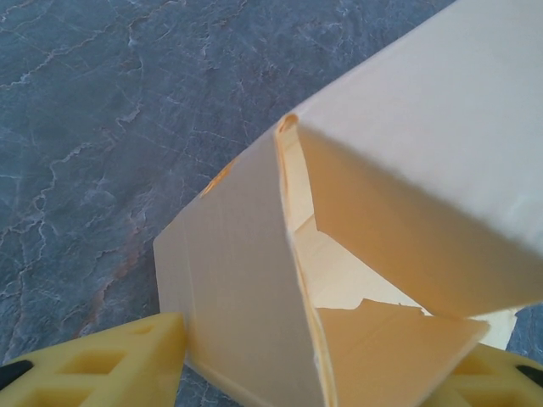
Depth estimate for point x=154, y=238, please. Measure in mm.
143 millimetres

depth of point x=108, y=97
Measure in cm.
15.4 centimetres

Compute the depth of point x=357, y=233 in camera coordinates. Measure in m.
0.079 metres

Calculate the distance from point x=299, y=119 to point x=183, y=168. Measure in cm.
10.6 centimetres

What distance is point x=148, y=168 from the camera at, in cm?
15.2 centimetres

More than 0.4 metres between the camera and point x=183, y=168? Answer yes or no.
no

